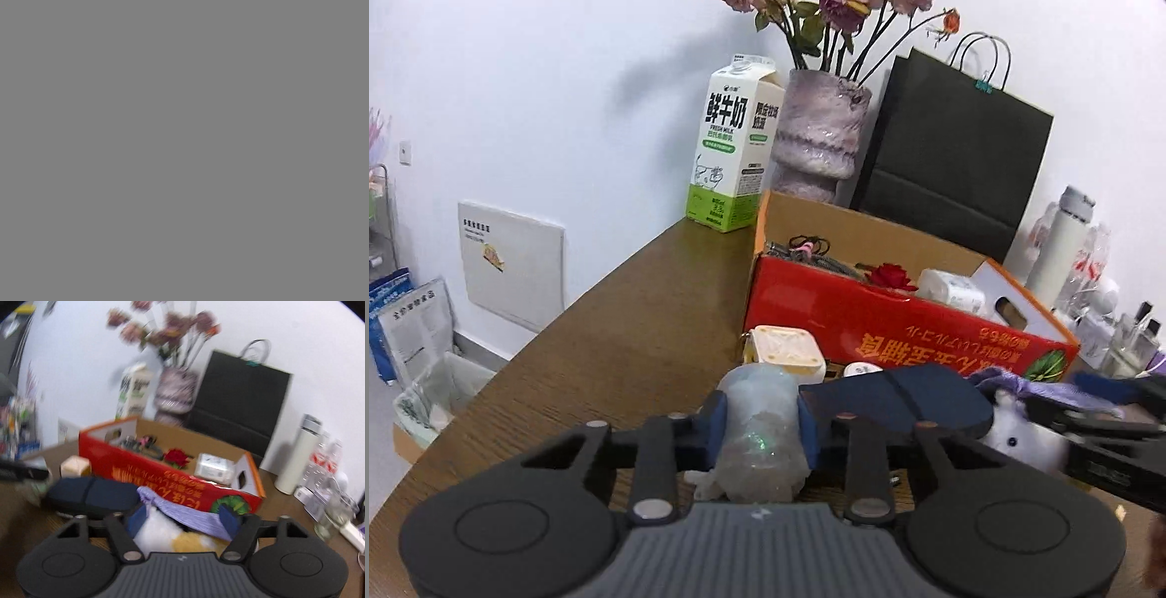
I need to know which is nearer the camera, the spot at pixel column 217, row 460 or the plush toy at column 157, row 531.
[a] the plush toy at column 157, row 531
[b] the spot at pixel column 217, row 460
[a] the plush toy at column 157, row 531
the depth at the spot at pixel column 82, row 462?
[a] 40.1 cm
[b] 24.7 cm
[b] 24.7 cm
Give me the range from the camera to the spot at pixel column 301, row 427.
[a] 167.2 cm
[b] 37.2 cm
[c] 78.8 cm
[d] 17.5 cm
[b] 37.2 cm
What's the distance from my viewpoint to the spot at pixel column 191, row 422?
[a] 49.7 cm
[b] 97.0 cm
[a] 49.7 cm
